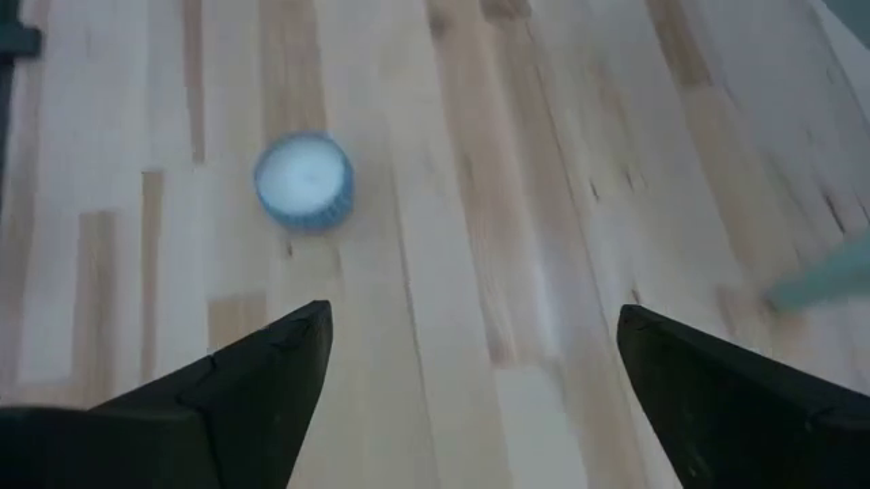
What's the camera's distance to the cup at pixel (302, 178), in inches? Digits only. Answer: 11.1
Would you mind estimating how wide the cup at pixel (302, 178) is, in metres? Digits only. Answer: 0.062
